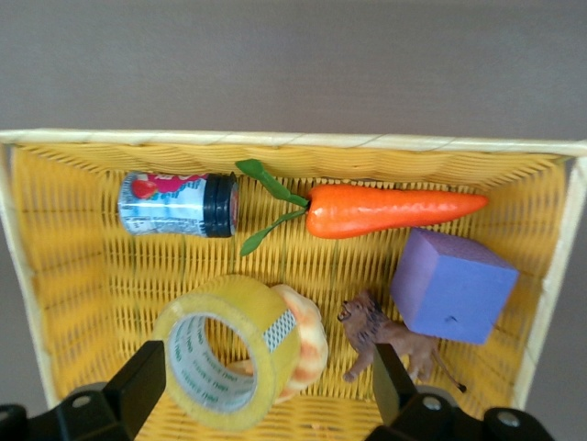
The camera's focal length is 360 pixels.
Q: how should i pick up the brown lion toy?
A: grip it gently around the middle of its body so you don't bend the thin legs or tail.
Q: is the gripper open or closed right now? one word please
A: open
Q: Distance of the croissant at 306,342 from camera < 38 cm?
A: Yes.
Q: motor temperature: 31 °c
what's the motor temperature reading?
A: the motor temperature is 31 °c.
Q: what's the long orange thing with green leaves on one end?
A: it looks like a toy carrot.
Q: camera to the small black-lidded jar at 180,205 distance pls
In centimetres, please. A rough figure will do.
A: That's 25 cm.
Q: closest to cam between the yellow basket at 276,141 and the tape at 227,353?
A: The yellow basket is closer to the camera.
